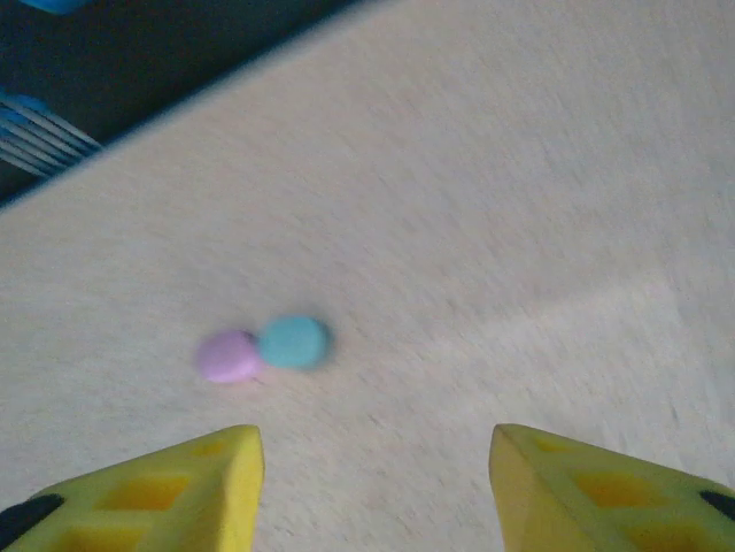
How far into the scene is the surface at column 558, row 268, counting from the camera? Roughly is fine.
Roughly 31 centimetres from the viewpoint.
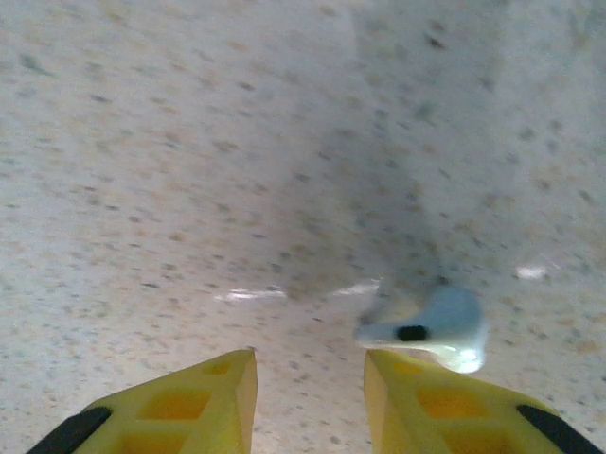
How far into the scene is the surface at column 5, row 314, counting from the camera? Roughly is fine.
Roughly 14 centimetres from the viewpoint.
